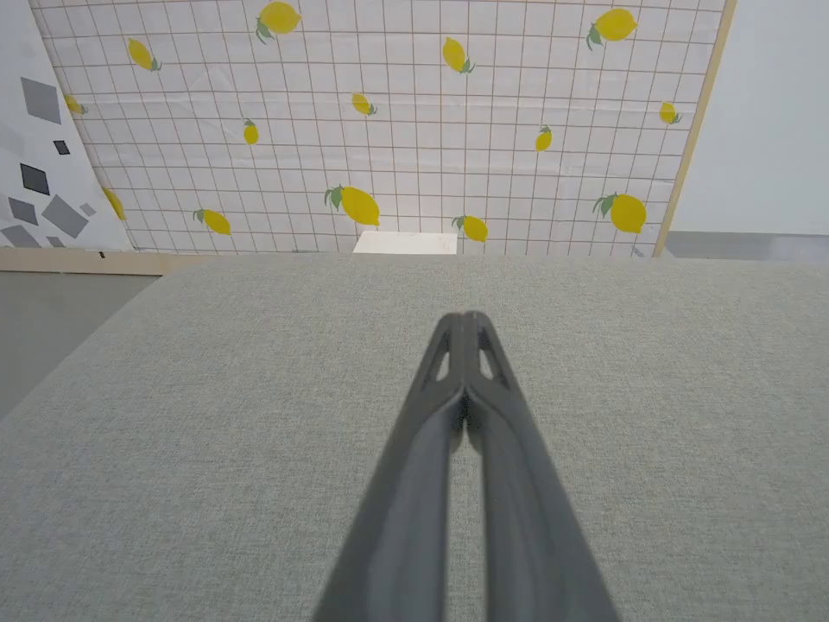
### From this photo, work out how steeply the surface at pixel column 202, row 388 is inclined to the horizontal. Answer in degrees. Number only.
0

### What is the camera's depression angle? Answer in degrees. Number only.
37

